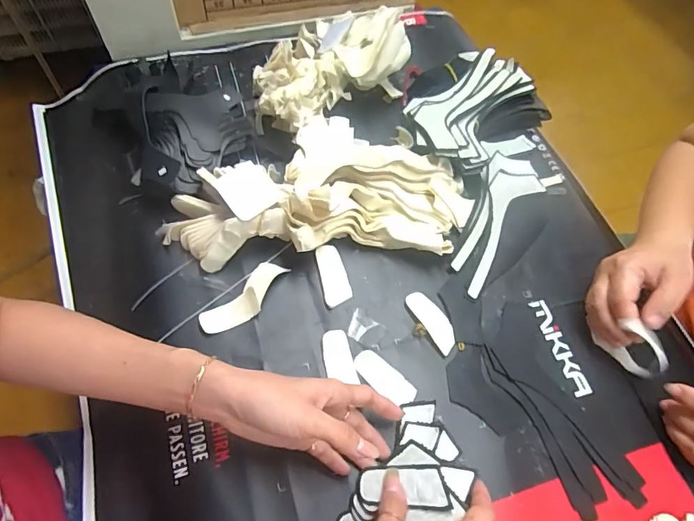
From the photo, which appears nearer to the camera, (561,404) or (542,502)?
(542,502)

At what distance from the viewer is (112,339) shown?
350 mm

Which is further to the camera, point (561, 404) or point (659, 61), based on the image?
point (659, 61)

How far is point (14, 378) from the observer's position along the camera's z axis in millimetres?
346

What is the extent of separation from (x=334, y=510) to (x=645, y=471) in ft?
0.92

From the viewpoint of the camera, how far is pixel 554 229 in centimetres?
52.4

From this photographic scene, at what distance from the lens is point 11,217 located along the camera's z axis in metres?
1.24

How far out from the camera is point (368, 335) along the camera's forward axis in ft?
1.46

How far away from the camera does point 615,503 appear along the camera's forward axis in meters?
0.39

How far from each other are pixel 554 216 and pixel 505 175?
7.4 cm

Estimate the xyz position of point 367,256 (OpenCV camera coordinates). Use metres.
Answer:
(0.022, -0.004, 0.489)

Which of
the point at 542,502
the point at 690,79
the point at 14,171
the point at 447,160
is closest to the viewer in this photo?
the point at 542,502

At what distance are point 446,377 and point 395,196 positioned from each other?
199mm

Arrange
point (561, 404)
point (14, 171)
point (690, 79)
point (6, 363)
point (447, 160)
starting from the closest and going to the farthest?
point (6, 363) < point (561, 404) < point (447, 160) < point (14, 171) < point (690, 79)

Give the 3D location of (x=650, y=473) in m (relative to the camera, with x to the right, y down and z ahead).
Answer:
(0.269, 0.190, 0.402)

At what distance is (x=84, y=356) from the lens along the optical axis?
0.34 metres

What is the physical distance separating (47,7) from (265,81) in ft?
3.52

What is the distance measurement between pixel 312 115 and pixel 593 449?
1.455ft

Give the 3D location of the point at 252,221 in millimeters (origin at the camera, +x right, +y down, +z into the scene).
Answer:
(-93, -38, 442)

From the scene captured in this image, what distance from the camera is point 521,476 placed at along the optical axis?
0.40m

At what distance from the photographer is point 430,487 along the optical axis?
35.9 cm

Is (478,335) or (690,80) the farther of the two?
(690,80)

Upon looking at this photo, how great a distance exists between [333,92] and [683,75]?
1.46 m
